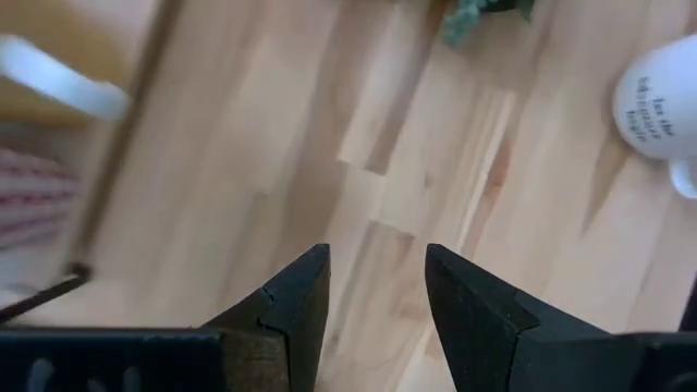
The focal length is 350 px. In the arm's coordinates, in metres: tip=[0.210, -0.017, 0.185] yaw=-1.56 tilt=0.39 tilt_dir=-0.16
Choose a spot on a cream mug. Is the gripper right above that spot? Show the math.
Cream mug: pixel (655, 109)
Going straight down, the gripper lands at: (347, 229)
Offset right in the image ≈ 0.243 m
Offset up in the image ≈ 0.097 m
Image right, in the arm's axes = (cos(yaw), sin(yaw)) = (cos(-1.56), sin(-1.56)) = (0.011, -1.000)
Image up, in the arm's axes = (-sin(yaw), cos(yaw)) = (1.000, 0.011)
Move = offset right * image right + offset up * image up = 0.243 * (0.011, -1.000) + 0.097 * (1.000, 0.011) = (0.100, -0.242) m
Target = tip + move = (0.210, -0.017) + (0.100, -0.242) = (0.310, -0.259) m
Length of the move = sqrt(0.100^2 + (-0.242)^2) = 0.262 m
Lined up (within 0.02 m)? 0.262 >= 0.02, so no
